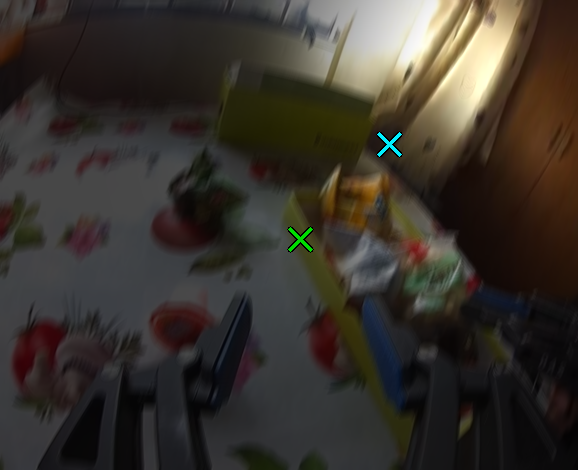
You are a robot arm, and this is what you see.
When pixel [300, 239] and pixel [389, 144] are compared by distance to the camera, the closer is pixel [300, 239].
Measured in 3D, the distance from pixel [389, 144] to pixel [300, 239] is 70 cm.
